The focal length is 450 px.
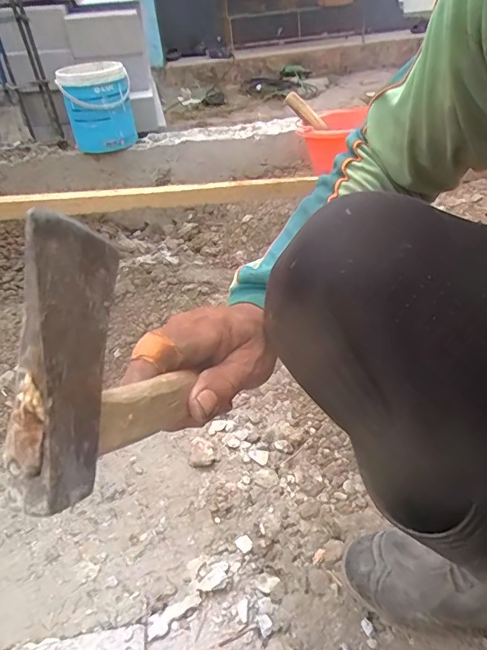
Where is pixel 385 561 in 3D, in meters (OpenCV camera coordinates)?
(0.157, 0.262, 0.503)

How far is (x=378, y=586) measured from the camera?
1.603 ft

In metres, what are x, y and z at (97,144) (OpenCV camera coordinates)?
(-0.391, -0.483, 1.213)

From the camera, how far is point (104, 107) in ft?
3.961

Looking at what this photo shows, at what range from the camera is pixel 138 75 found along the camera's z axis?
53.24 inches

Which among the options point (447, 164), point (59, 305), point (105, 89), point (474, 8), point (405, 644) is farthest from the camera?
point (105, 89)

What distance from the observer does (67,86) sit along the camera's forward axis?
1197 millimetres

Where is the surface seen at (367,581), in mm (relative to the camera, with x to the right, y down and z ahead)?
(135, 278, 491)

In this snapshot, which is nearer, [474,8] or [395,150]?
[474,8]

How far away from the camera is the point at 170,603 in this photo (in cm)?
52.5

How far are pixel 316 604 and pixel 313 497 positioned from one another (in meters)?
0.137

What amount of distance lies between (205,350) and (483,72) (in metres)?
0.257

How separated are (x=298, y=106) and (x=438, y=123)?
0.850 metres

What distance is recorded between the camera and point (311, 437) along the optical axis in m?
0.693

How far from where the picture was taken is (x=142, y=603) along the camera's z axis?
0.526m

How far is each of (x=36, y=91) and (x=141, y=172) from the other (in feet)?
1.239

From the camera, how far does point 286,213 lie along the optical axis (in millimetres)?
1139

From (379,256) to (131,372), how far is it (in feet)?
0.514

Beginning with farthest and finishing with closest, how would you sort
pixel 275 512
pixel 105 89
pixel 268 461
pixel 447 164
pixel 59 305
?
pixel 105 89 → pixel 268 461 → pixel 275 512 → pixel 447 164 → pixel 59 305

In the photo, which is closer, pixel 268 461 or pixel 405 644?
pixel 405 644

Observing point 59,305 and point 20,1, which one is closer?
point 59,305

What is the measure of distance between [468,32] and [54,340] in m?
0.308

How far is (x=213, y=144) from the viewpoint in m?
1.337
